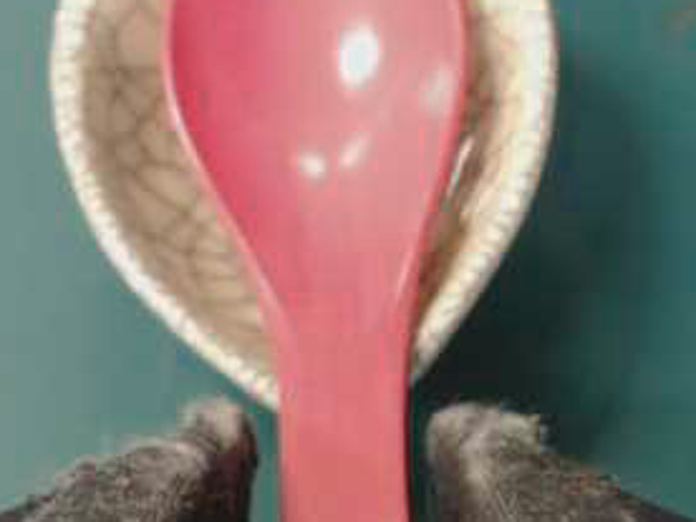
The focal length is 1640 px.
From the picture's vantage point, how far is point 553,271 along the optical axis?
21.3 centimetres

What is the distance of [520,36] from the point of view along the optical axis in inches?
8.17

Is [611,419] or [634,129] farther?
[634,129]

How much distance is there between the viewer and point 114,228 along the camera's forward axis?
197 mm

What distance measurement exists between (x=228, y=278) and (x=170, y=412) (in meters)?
0.02

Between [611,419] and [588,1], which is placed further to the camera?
[588,1]

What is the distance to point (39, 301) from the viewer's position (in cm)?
21.4

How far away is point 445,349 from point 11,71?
0.08m

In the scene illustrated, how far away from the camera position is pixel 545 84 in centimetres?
20.2

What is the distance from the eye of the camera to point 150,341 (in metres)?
0.21

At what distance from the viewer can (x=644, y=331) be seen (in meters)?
0.21

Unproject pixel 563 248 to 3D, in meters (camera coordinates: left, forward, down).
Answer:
(-0.028, 0.215, -0.002)

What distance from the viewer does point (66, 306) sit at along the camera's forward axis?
0.21 metres

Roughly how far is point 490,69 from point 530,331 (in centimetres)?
3.3

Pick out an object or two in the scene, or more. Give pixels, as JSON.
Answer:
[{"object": "spoon", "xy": [324, 99]}]

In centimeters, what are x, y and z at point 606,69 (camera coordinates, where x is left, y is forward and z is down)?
(-3.7, 23.4, -2.7)
